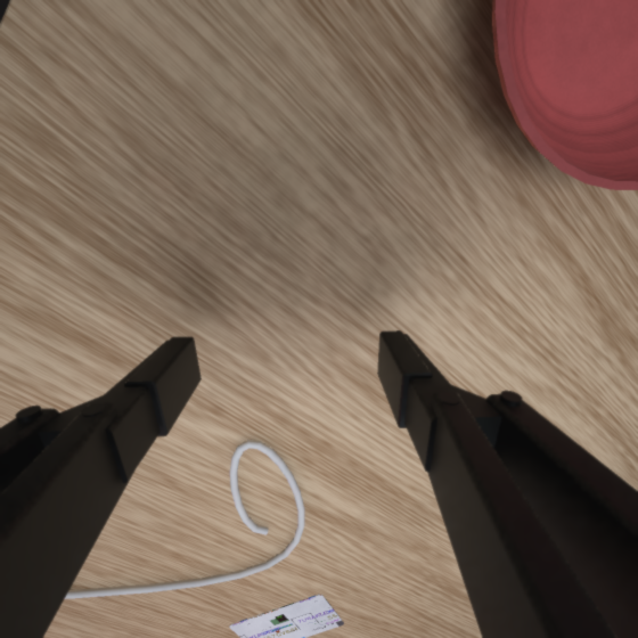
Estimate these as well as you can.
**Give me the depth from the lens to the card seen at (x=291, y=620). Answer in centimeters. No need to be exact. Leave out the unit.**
26

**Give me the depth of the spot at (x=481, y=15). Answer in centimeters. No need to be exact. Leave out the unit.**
12

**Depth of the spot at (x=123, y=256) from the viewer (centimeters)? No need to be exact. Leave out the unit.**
14

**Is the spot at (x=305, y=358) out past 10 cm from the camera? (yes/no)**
Yes

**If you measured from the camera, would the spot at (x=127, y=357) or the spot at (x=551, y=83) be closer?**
spot at (x=551, y=83)

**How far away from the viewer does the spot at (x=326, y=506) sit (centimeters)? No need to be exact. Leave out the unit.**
21

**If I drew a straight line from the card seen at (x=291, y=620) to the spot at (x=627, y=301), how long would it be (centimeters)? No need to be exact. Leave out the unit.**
34

